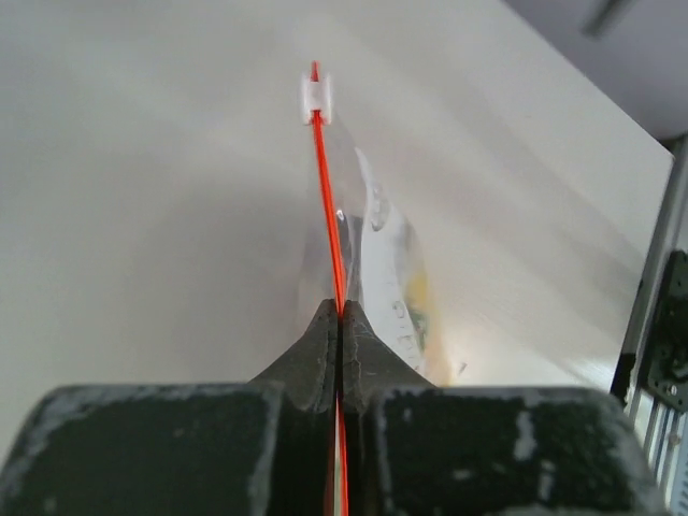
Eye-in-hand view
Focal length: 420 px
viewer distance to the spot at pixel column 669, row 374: 48.1 cm
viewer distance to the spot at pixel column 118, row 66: 34.9 cm
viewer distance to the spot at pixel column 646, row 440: 45.9 cm
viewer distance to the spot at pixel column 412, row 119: 44.5 cm
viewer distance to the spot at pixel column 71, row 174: 31.8 cm
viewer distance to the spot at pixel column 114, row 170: 32.9 cm
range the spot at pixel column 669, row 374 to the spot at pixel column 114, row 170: 61.4 cm
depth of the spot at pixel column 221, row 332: 33.0 cm
